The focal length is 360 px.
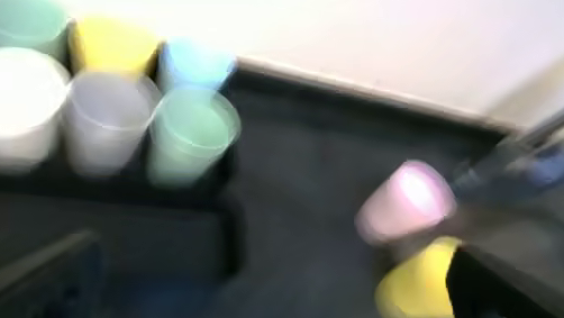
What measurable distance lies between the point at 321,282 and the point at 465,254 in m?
0.34

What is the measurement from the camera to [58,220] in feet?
1.03

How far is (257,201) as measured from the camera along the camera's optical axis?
17.06 inches

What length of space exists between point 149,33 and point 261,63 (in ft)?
0.64

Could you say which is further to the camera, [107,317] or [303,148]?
[303,148]

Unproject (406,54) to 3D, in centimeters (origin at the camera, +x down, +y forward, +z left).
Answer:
(-16.5, 58.2, -19.4)

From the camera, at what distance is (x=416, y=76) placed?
62.8 cm

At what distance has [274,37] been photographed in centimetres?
50.9

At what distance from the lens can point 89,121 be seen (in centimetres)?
28.7

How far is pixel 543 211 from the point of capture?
2.533 feet

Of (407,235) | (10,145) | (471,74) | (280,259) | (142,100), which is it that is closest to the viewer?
(10,145)

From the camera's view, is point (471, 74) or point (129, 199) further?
point (471, 74)

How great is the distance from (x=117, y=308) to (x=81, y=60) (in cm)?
22.7

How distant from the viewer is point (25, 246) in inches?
11.46

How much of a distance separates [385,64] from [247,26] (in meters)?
0.24

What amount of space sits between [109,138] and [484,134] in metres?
0.73

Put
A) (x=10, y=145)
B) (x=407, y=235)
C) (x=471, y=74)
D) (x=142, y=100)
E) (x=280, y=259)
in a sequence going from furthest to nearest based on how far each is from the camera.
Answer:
(x=471, y=74) > (x=407, y=235) > (x=280, y=259) > (x=142, y=100) > (x=10, y=145)

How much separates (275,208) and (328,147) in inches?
6.04

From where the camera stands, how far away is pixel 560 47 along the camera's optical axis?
628mm

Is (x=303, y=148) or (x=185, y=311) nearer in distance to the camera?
(x=185, y=311)

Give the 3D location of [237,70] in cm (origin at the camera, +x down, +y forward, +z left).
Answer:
(-12.2, 49.4, 6.2)

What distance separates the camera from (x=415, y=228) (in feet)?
1.53

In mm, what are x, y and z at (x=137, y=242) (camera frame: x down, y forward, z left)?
(79, 339, 138)
